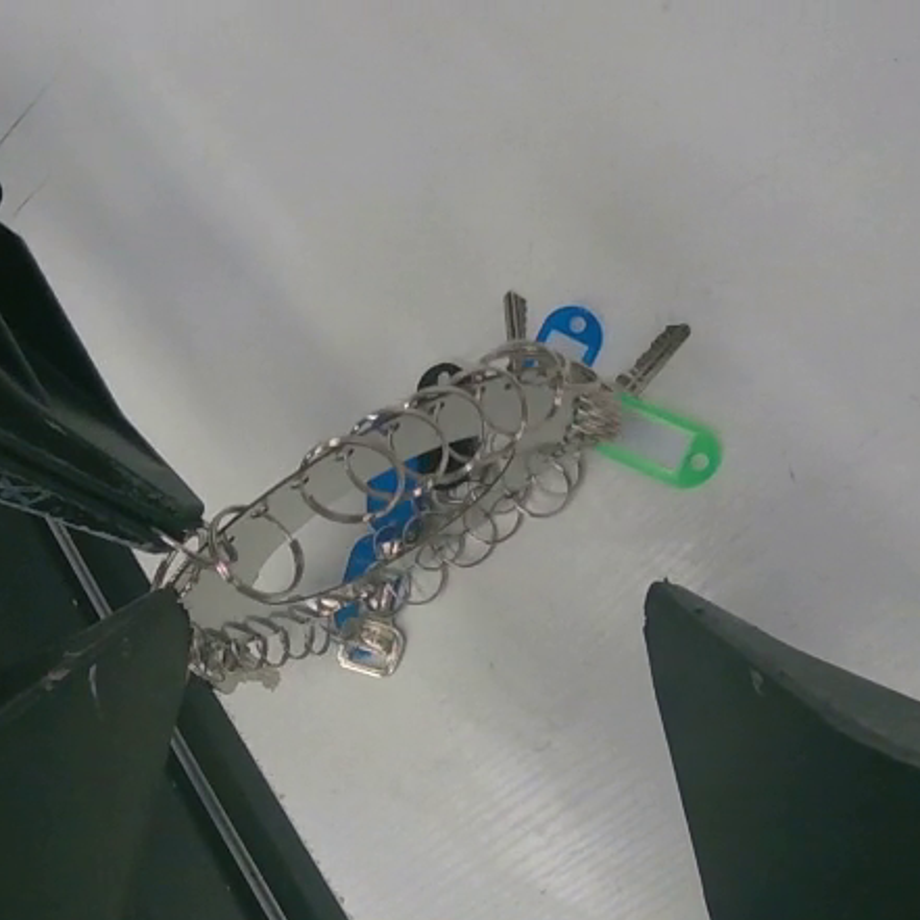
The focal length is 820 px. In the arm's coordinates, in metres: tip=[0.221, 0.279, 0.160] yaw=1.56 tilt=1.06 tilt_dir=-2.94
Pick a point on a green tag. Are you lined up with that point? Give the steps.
Green tag: at (701, 449)
Spot straight below the gripper: (574, 614)
Error right in the image ≈ 0.046 m
Error up in the image ≈ 0.055 m
Image right, in the arm's axes = (cos(yaw), sin(yaw)) = (cos(1.56), sin(1.56)) = (0.011, 1.000)
Image up, in the arm's axes = (-sin(yaw), cos(yaw)) = (-1.000, 0.011)
Move = error right · image right + error up · image up = 0.046 · (0.011, 1.000) + 0.055 · (-1.000, 0.011) = (-0.054, 0.047) m
New position = tip + move = (0.221, 0.279) + (-0.054, 0.047) = (0.167, 0.326) m
Distance to move = √((-0.054)² + 0.047²) = 0.072 m
Lined up (within 0.02 m)? 0.072 ≥ 0.02, so no
